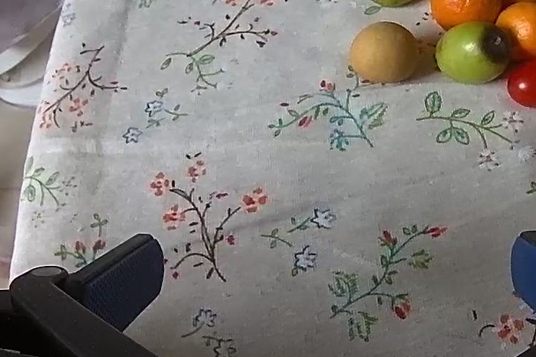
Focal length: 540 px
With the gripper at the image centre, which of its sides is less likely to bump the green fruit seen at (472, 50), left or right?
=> left
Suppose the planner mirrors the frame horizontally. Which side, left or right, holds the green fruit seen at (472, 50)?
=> left
